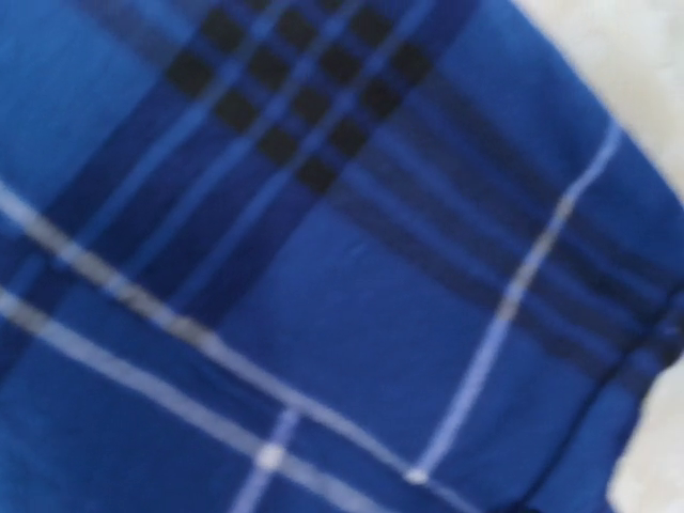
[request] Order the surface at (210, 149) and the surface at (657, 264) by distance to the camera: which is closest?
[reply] The surface at (210, 149)
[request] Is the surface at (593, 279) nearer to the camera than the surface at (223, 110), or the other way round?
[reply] The surface at (223, 110)
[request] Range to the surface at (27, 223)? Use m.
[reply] 0.086 m
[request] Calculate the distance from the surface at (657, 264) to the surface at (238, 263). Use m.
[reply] 0.095 m
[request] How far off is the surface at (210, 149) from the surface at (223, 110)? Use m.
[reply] 0.007 m
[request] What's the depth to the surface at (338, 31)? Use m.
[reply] 0.091 m
